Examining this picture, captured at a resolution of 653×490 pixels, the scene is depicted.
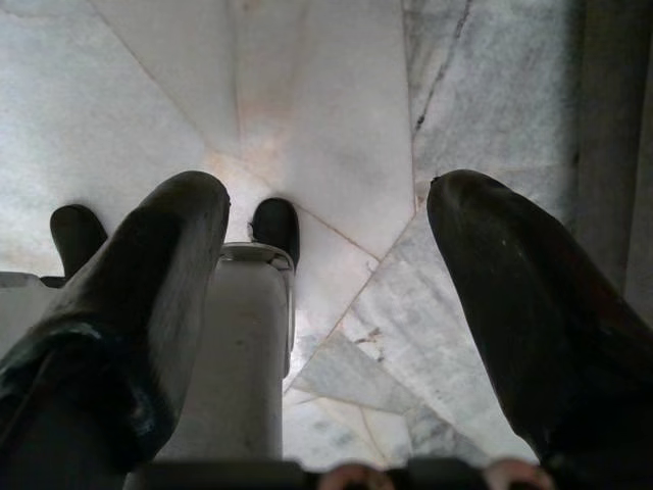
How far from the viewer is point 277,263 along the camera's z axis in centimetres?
25.4

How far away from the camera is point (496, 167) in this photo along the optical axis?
0.615 meters

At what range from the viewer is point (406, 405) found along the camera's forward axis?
688mm

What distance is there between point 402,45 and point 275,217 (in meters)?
0.303

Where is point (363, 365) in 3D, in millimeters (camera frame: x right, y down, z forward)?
(66, 212, 671)

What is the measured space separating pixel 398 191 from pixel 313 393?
359 mm

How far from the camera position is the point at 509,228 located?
69 mm

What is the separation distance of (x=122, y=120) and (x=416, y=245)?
0.461 metres

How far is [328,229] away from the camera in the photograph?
61.7 centimetres

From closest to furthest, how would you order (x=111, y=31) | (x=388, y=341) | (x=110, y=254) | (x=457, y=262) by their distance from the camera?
1. (x=110, y=254)
2. (x=457, y=262)
3. (x=111, y=31)
4. (x=388, y=341)

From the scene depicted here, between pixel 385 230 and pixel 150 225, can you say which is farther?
pixel 385 230

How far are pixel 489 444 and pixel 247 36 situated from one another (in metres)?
0.769

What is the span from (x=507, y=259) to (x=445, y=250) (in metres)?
0.026

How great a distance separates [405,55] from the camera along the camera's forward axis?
582 millimetres

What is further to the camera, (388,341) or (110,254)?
(388,341)

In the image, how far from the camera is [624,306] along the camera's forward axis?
0.058m

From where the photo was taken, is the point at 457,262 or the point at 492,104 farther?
the point at 492,104

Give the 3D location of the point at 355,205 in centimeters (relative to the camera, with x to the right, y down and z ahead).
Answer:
(4.7, -4.7, 61.1)

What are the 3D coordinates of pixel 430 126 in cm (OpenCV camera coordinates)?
(15.5, -16.1, 59.5)

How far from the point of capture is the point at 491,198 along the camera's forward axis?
0.077 m

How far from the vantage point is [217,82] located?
0.570 meters

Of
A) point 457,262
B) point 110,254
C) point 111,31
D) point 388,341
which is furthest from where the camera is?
point 388,341

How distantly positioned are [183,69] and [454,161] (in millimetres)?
408
